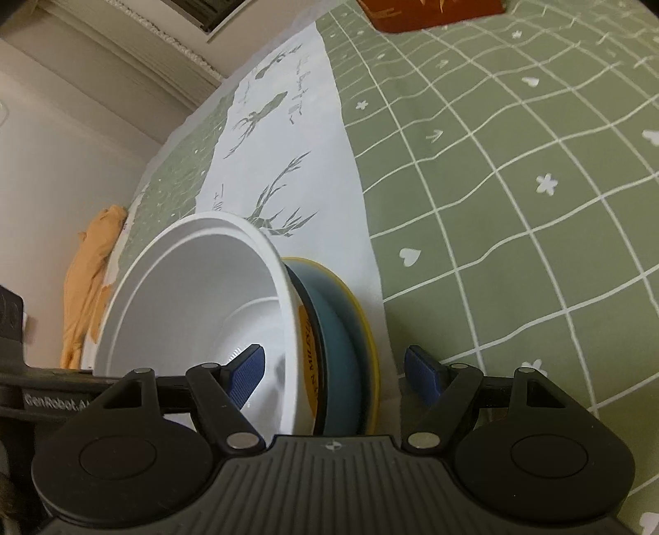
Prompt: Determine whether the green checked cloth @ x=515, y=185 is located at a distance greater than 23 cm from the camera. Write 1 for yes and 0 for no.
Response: 0

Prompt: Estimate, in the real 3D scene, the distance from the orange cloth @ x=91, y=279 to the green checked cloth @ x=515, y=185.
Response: Roughly 135.9 cm.

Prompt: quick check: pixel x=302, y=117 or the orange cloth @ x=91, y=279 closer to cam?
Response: The closer one is pixel x=302, y=117.

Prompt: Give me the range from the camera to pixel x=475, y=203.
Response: The depth is 16.9 cm.

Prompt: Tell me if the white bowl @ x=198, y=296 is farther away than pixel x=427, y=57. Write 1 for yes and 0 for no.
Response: 0

